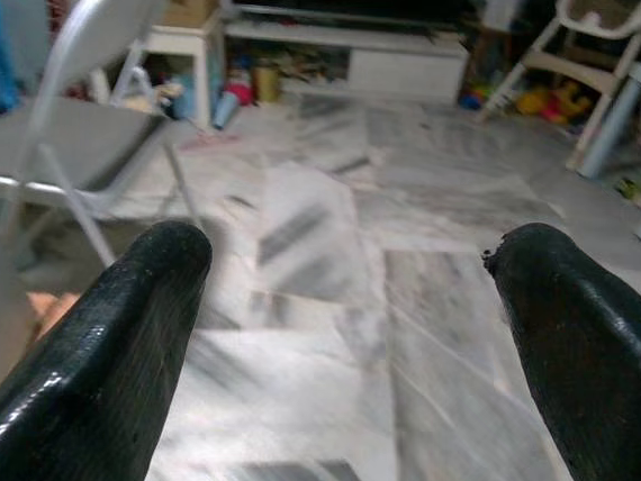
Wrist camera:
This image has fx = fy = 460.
Input: How far from point <430, 334> is point <37, 179> in millimeters? No need to be exact. Leave out the unit.
Output: 917
Input: Depth estimate for point <219, 430>, please. (in millimeters) No need to be exact. Leave out the unit.
Output: 903
Input: Give me the depth of point <264, 416>. (in millimeters) No need to be exact. Leave out the unit.
Output: 935
Input: 2100 millimetres — is point <430, 334> closer than that to the camera? (Y/N)
Output: Y
Input: How far does point <219, 430> sit from point <452, 418> in millimeters? No need to be exact. Leave out the unit.
Output: 481
Input: Seen from the camera, which is farther off, point <235, 351> or point <37, 179>?
Output: point <235, 351>
Input: what is distance between point <264, 416> and point <235, 351>
(in millimeters) No need to be exact. Leave out the unit.
Output: 175
